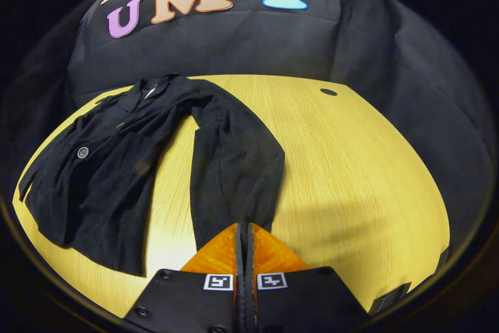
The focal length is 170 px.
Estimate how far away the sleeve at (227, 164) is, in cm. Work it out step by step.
Actual span ≈ 10.3 cm
Edges: (193, 164), (284, 165)
Apparent span = √((284 - 193)² + (165 - 164)²) = 91 px
Depth = focal length · actual span / apparent span = 170 · 10.3 / 91 = 19.2 cm
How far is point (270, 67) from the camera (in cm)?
52.3
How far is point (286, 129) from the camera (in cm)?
25.4
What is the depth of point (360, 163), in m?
0.197
